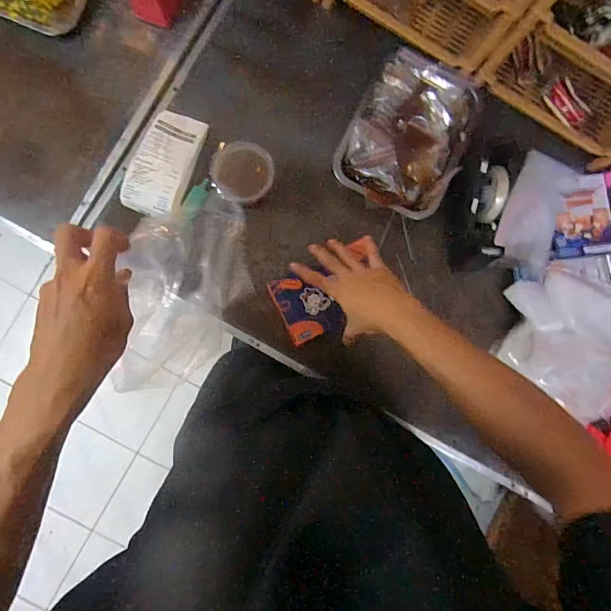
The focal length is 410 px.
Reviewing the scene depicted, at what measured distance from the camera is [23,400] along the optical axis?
1.041 feet

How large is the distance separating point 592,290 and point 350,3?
64.7 centimetres

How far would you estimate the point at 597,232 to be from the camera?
731mm

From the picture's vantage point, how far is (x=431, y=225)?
70.7 cm

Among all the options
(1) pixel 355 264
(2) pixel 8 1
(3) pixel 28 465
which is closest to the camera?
(3) pixel 28 465

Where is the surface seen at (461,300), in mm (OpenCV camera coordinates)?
(272, -8, 710)

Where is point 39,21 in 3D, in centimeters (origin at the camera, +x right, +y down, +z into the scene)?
(-44.3, -47.4, 67.6)

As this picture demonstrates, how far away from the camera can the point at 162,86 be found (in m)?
0.689

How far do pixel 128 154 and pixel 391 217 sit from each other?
45.1 cm

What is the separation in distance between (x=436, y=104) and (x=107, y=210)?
58.3cm

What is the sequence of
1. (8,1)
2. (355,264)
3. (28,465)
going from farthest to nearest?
(8,1) → (355,264) → (28,465)

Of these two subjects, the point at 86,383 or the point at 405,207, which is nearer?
the point at 86,383

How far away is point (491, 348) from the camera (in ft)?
2.319

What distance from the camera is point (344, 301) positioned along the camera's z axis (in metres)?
0.558

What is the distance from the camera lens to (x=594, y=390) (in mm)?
692

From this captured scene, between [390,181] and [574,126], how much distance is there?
0.339m

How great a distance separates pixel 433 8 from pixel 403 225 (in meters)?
0.344

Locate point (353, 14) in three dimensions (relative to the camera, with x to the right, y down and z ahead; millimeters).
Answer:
(82, -501, 698)

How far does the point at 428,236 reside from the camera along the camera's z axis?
2.344 ft

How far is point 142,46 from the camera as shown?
71.7 centimetres

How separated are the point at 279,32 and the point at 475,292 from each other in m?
0.589

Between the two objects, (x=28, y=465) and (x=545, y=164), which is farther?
(x=545, y=164)

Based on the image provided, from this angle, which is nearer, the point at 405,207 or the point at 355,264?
the point at 355,264
